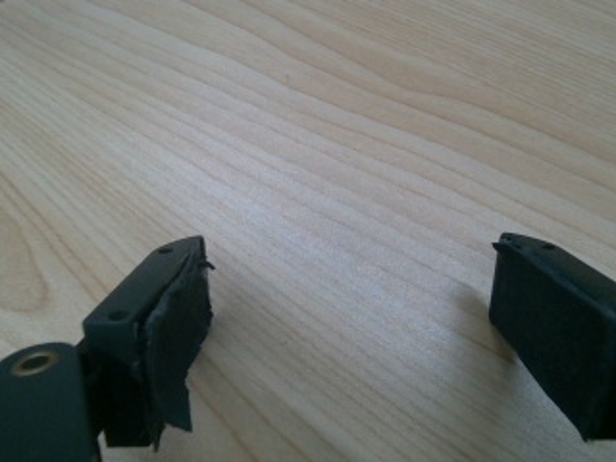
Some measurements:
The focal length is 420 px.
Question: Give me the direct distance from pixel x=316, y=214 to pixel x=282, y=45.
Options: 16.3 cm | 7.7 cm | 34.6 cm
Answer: 7.7 cm

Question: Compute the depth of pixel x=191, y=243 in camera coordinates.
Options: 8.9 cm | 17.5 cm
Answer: 8.9 cm

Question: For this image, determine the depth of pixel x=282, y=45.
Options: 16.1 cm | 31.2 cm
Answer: 16.1 cm

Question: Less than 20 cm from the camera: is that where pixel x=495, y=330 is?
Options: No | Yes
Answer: Yes

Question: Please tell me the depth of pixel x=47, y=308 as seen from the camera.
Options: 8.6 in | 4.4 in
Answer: 4.4 in

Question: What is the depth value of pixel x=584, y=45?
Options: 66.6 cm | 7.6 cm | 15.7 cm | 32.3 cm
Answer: 15.7 cm

